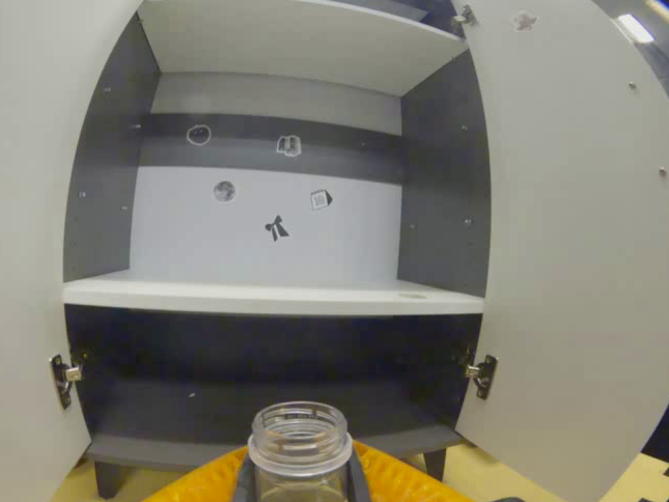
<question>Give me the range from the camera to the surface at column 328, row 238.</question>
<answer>Around 63.0 cm.</answer>
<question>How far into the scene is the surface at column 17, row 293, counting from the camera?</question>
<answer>Around 16.4 cm.</answer>
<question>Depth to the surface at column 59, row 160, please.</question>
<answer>Around 21.8 cm.</answer>
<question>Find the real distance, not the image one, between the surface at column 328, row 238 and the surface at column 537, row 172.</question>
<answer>Around 40.6 cm.</answer>
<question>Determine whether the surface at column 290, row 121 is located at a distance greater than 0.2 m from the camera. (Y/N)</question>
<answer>Y.</answer>
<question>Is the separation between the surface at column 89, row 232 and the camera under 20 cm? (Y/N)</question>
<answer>N.</answer>
